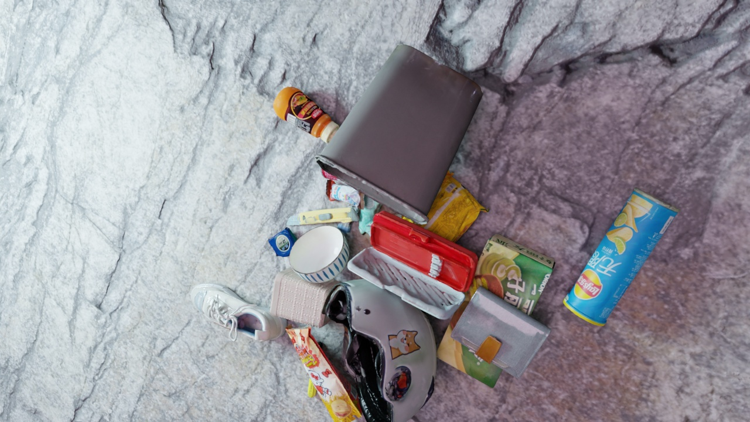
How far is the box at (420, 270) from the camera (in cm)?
89.1
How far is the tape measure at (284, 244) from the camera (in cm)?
110.0
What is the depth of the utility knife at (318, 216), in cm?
105.8
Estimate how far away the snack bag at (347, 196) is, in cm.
101.8
